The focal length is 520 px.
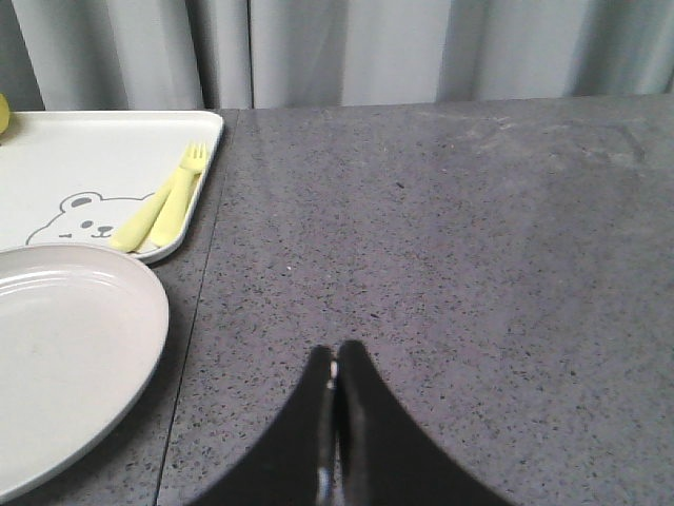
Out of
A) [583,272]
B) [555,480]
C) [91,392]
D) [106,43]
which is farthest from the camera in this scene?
[106,43]

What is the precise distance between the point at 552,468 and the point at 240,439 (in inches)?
6.50

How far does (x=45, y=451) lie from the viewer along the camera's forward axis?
278 mm

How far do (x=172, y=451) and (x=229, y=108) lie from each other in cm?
46.4

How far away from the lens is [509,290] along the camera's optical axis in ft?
1.242

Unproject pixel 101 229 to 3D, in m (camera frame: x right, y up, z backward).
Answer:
(-0.194, 0.009, -0.435)

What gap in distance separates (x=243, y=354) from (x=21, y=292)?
17.3cm

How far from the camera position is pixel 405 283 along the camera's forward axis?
38.5 cm

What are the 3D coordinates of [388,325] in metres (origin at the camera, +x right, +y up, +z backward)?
(0.037, -0.057, -0.351)

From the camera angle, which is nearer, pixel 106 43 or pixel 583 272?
pixel 583 272

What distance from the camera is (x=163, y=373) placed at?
1.057ft

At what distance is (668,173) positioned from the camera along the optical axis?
1.685ft

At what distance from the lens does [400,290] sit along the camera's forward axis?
37.9 centimetres

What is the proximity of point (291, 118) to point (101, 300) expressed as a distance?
0.338 meters

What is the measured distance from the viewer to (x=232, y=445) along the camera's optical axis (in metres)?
0.283

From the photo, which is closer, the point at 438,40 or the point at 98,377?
the point at 98,377

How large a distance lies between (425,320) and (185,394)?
162 millimetres

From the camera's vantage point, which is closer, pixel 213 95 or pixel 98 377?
pixel 98 377

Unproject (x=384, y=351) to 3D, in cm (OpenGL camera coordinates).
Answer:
(3.3, -7.1, -33.3)

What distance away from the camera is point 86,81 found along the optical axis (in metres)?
0.633

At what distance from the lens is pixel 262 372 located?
1.052 feet

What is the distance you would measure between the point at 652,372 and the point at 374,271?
0.189m

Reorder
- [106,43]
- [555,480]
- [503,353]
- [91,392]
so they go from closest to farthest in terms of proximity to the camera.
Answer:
[555,480] < [91,392] < [503,353] < [106,43]
